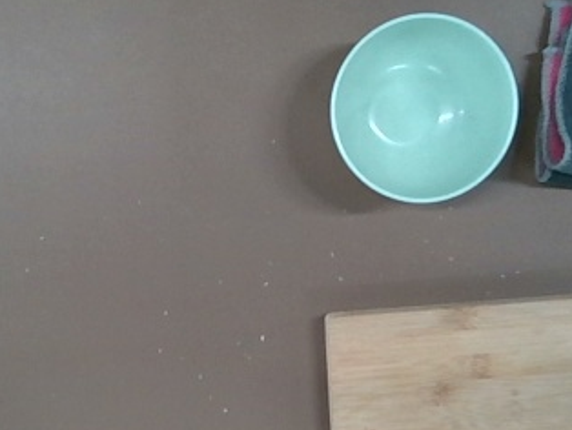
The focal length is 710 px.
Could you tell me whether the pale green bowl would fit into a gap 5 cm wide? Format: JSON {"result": false}
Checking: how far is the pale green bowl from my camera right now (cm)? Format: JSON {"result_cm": 48.8}
